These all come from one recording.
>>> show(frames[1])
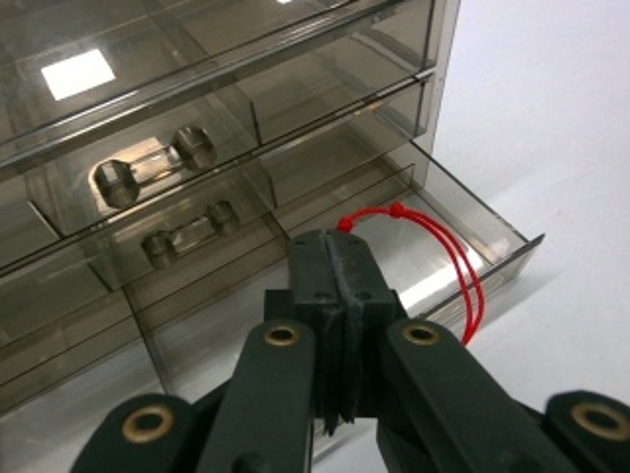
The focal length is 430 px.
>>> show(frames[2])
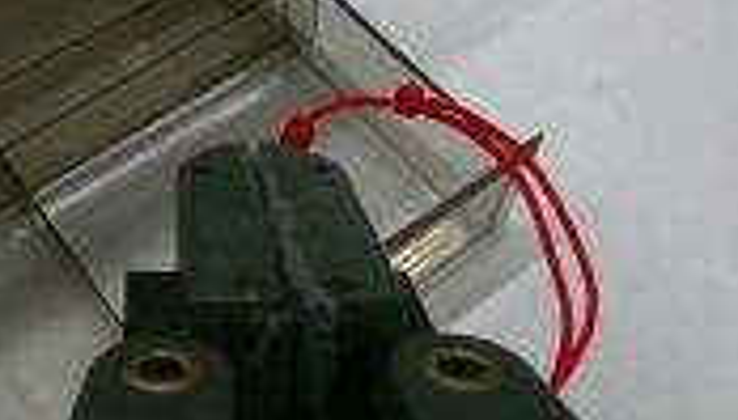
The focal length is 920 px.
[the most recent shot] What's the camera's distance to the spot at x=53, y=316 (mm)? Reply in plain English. The camera sees the spot at x=53, y=316 at a depth of 179 mm.
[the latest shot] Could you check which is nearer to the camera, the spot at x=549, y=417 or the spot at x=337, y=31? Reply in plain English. Between the spot at x=549, y=417 and the spot at x=337, y=31, the lens is nearest to the spot at x=549, y=417.
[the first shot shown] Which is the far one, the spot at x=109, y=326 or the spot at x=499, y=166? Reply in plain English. Of the spot at x=109, y=326 and the spot at x=499, y=166, the one with the larger depth is the spot at x=499, y=166.
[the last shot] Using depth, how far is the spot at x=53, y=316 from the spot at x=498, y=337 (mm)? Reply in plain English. The distance from the spot at x=53, y=316 to the spot at x=498, y=337 is 88 mm.
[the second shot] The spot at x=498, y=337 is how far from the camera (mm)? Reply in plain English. The spot at x=498, y=337 sits 188 mm from the camera.
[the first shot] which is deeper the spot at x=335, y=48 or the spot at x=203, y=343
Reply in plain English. Of the spot at x=335, y=48 and the spot at x=203, y=343, the one with the larger depth is the spot at x=203, y=343.
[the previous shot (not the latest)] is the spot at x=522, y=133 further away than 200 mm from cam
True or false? True.
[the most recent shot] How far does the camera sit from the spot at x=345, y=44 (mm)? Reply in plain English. The spot at x=345, y=44 sits 198 mm from the camera.
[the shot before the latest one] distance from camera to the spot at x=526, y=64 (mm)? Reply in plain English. The depth of the spot at x=526, y=64 is 295 mm.
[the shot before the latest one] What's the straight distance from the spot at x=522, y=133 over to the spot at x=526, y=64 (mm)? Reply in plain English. The straight-line distance between the spot at x=522, y=133 and the spot at x=526, y=64 is 75 mm.
